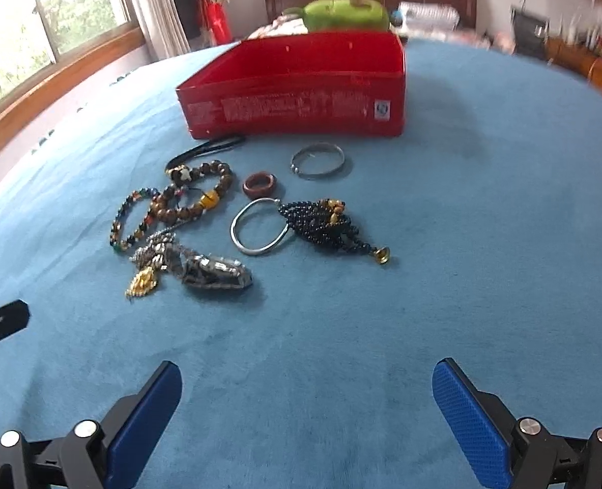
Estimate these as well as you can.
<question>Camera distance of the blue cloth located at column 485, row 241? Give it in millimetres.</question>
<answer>Measured from the camera, the blue cloth located at column 485, row 241 is 201 mm away.</answer>
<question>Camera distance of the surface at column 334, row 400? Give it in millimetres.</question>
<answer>Measured from the camera, the surface at column 334, row 400 is 149 mm away.</answer>
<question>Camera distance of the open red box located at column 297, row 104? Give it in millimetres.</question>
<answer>Measured from the camera, the open red box located at column 297, row 104 is 293 mm away.</answer>
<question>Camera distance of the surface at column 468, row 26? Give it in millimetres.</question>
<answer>Measured from the camera, the surface at column 468, row 26 is 1871 mm away.</answer>
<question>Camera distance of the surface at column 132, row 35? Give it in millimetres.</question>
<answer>Measured from the camera, the surface at column 132, row 35 is 1480 mm away.</answer>
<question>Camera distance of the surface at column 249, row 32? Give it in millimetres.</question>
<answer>Measured from the camera, the surface at column 249, row 32 is 2392 mm away.</answer>
